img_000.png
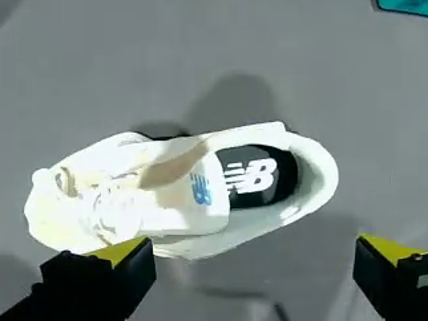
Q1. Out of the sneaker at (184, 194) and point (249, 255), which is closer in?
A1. The sneaker at (184, 194).

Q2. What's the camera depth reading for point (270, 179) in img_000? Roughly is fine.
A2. ~25 centimeters.

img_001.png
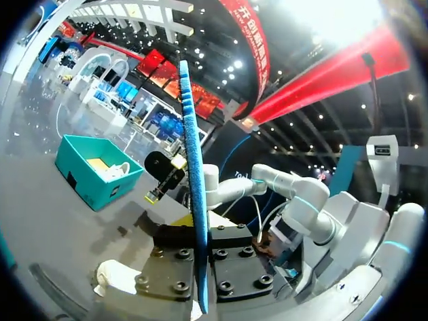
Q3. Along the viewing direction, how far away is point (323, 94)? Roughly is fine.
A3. ~279 centimeters.

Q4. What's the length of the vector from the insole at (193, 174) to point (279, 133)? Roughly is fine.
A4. ~802 centimeters.

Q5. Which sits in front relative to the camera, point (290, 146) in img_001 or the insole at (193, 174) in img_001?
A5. The insole at (193, 174) in img_001.

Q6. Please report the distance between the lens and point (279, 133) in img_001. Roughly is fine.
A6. ~713 centimeters.

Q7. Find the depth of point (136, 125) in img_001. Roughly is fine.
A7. ~596 centimeters.

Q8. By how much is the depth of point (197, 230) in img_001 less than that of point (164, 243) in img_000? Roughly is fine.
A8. 13 centimeters.

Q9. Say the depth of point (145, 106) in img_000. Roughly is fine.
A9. ~28 centimeters.

